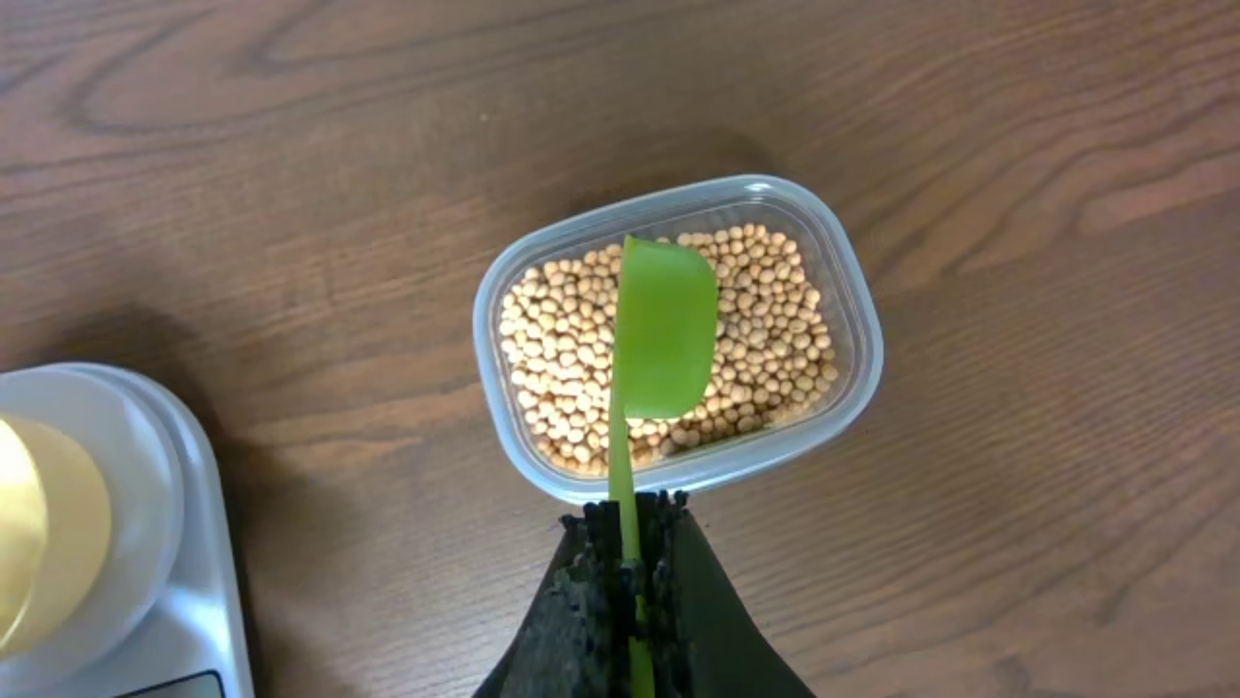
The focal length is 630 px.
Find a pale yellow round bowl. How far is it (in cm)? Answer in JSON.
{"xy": [53, 491], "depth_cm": 24.3}
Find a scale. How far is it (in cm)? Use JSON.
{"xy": [148, 642], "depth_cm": 28.4}
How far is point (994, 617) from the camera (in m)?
0.299
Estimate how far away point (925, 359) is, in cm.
32.5
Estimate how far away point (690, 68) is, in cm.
36.1
